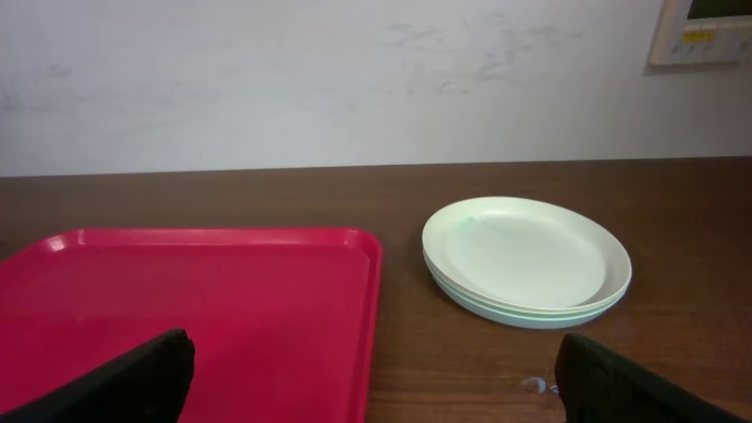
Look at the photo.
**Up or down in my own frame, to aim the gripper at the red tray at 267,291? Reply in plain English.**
It's down in the gripper's frame.

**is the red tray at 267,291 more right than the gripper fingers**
No

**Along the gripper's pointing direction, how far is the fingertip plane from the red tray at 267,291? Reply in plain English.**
Looks like 0.23 m.

